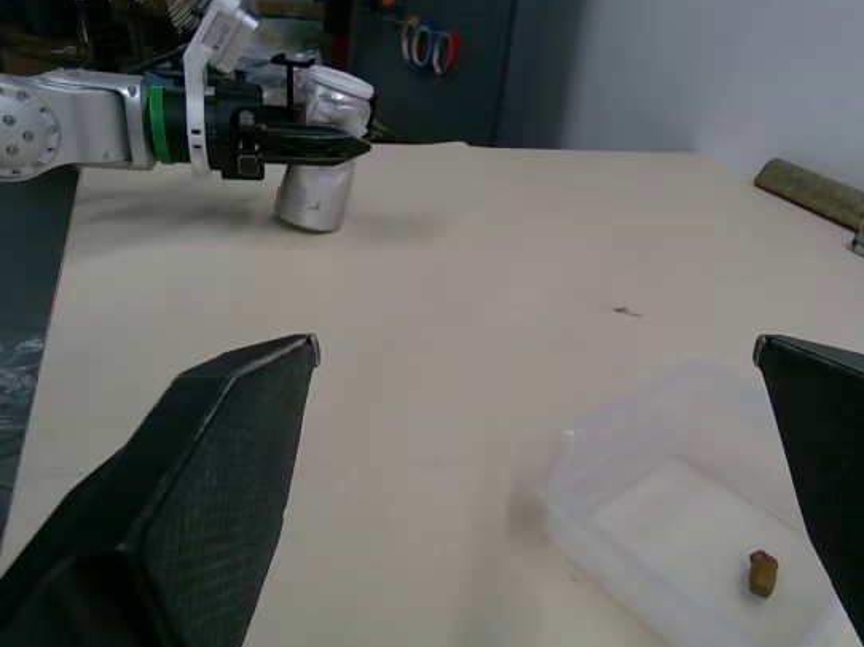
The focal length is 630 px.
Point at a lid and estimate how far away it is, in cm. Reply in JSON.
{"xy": [324, 75], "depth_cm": 42.5}
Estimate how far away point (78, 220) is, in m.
0.455
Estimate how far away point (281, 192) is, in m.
0.462
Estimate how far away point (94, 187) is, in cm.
50.3
